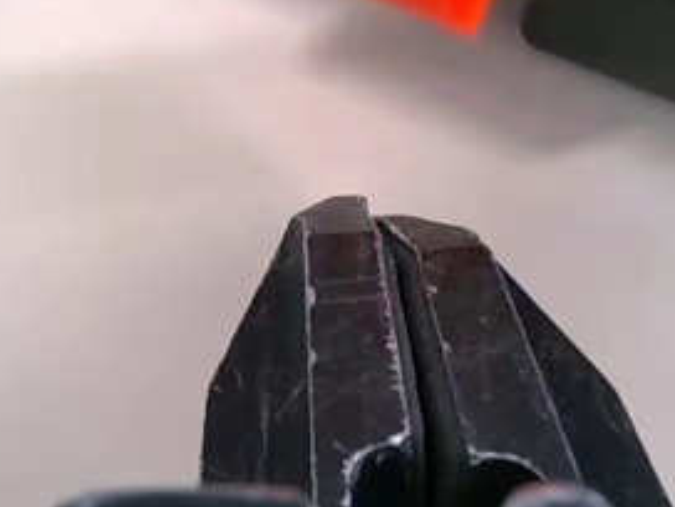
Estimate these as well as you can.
Would you say the spot at pixel 445,396 is behind the spot at pixel 177,118, depth-wise, from the camera's view? Reply YES or NO.
=> NO
What distance is the spot at pixel 348,371 from the camera at? Round it. Reply in plain English.
=> From the lens, the spot at pixel 348,371 is about 0.07 meters away.
How far from the spot at pixel 155,187 is the spot at pixel 177,118? Round it. Reply in plain English.
=> Going straight from the spot at pixel 177,118 to the spot at pixel 155,187 covers 0.01 meters.
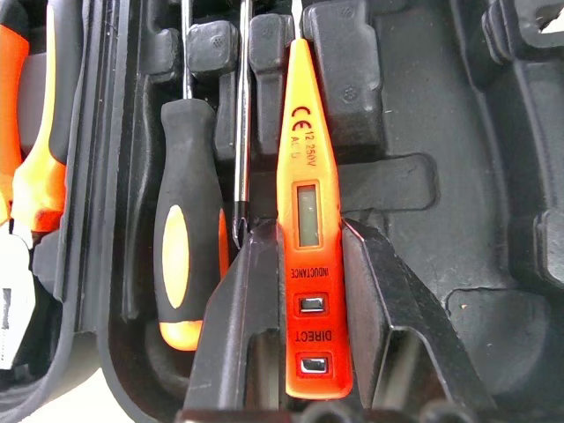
Would you say the spot at pixel 31,314 is behind the slim orange tester screwdriver @ 304,212, depth-wise, from the camera's view? Reply YES or NO.
=> YES
What distance is the spot at pixel 200,174 from the camera at? Round it. Reply in plain English.
=> From the lens, the spot at pixel 200,174 is about 0.12 meters away.
How far from the spot at pixel 374,205 is the slim orange tester screwdriver @ 304,212? Round it. Reply in plain English.
=> Going straight from the slim orange tester screwdriver @ 304,212 to the spot at pixel 374,205 covers 0.03 meters.
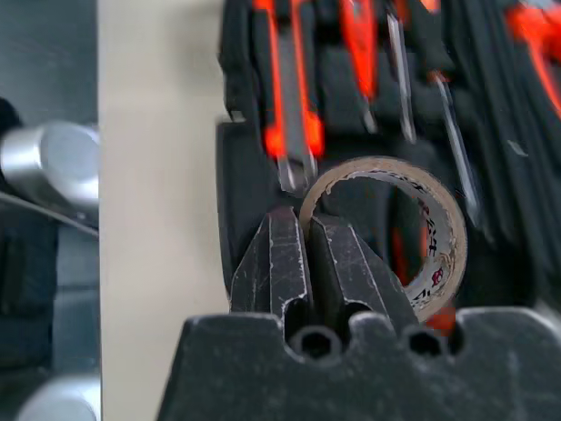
Would you say the small tape roll @ 390,231 is behind the spot at pixel 287,345, depth-wise, from the camera's view? Reply YES or NO.
=> YES
What distance is the spot at pixel 424,330 from the camera at? Round it. Reply in plain English.
=> From the lens, the spot at pixel 424,330 is about 0.06 meters away.
How far from the small tape roll @ 390,231 is the spot at pixel 424,330? Round it. Reply in plain English.
=> Going straight from the spot at pixel 424,330 to the small tape roll @ 390,231 covers 0.11 meters.
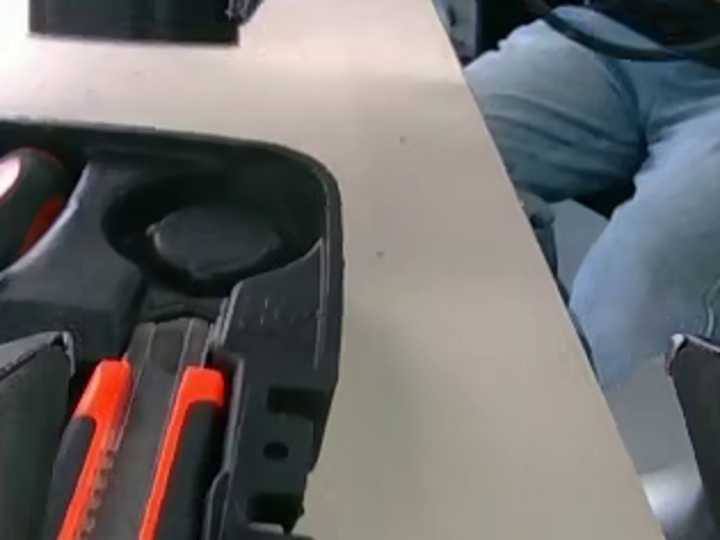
Would you say the spot at pixel 284,261 is behind the person @ 714,110, depth-wise, from the camera's view? Reply YES or NO.
=> NO
What distance is the spot at pixel 202,197 from the camera at? Round it. Reply in plain English.
=> From the lens, the spot at pixel 202,197 is about 0.26 meters away.
How far from the spot at pixel 53,307 is the person @ 714,110? Round it. Reply in plain English.
=> Going straight from the person @ 714,110 to the spot at pixel 53,307 covers 0.86 meters.
